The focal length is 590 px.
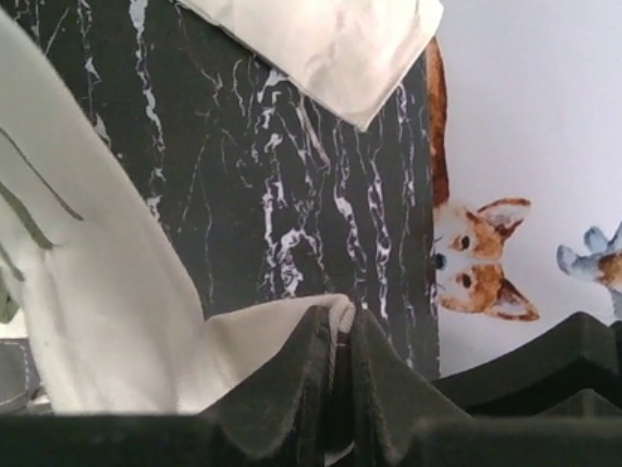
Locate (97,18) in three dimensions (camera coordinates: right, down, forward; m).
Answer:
(-0.121, -0.122, 0.342)

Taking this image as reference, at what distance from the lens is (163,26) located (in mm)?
378

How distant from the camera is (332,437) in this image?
0.349ft

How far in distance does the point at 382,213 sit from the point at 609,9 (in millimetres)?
330

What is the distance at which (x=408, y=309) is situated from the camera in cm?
62.1

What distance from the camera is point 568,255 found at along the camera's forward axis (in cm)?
64.3

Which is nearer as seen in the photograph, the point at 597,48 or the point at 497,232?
the point at 597,48

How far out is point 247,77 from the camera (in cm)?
43.5

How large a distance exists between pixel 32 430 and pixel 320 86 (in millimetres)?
471

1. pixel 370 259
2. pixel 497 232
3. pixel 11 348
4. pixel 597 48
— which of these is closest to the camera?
pixel 11 348

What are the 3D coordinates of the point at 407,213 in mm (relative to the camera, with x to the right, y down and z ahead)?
(103, -21, 622)

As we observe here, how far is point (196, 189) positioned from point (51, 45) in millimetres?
121

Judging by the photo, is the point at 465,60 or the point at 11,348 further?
the point at 465,60

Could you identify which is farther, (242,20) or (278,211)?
(278,211)

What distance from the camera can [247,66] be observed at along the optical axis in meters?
0.436

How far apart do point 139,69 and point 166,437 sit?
36.0 centimetres

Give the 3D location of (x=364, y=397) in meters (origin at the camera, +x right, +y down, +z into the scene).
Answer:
(0.008, 0.025, 0.089)

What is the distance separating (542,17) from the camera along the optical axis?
2.137ft

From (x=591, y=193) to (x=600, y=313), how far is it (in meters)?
0.132

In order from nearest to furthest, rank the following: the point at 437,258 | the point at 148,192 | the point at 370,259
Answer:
the point at 148,192, the point at 370,259, the point at 437,258

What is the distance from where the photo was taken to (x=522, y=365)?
146mm

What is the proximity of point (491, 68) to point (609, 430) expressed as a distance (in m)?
0.719

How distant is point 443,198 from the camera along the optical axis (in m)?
0.738
